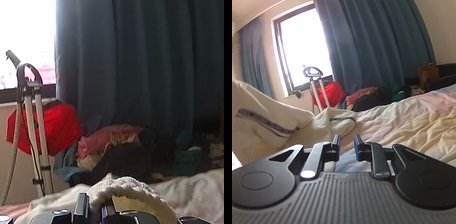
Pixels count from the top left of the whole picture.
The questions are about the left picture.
Q1. How far into the scene is the spot at pixel (207,69), counting from the camera? A rough figure will do. Use a full sentence.
A1. From the lens, the spot at pixel (207,69) is about 1.9 meters away.

Q2. How far into the scene is the red bag seen at (53,129), counting from the camera? A rough figure will do. Use a full sentence.
A2. From the lens, the red bag seen at (53,129) is about 1.4 meters away.

Q3. How far into the scene is the spot at pixel (12,121), counting from the camera? A rough figure will do. Use a full sentence.
A3. From the lens, the spot at pixel (12,121) is about 1.4 meters away.

Q4. How far into the scene is the spot at pixel (46,108), counting from the camera? A rough figure will do. Use a full sentence.
A4. From the lens, the spot at pixel (46,108) is about 1.4 meters away.

Q5. How far into the scene is the spot at pixel (80,94), counting from the camera? A rough figure will do. Use a full sentence.
A5. From the lens, the spot at pixel (80,94) is about 1.7 meters away.

Q6. How far into the scene is the spot at pixel (148,17), counting from the camera? A rough figure will do. Use a full sentence.
A6. From the lens, the spot at pixel (148,17) is about 1.8 meters away.

Q7. Please tell me the depth of the spot at pixel (94,75) as seen from the camera. A rough figure will do. Use a full sentence.
A7. The range from the camera to the spot at pixel (94,75) is 1.7 meters.

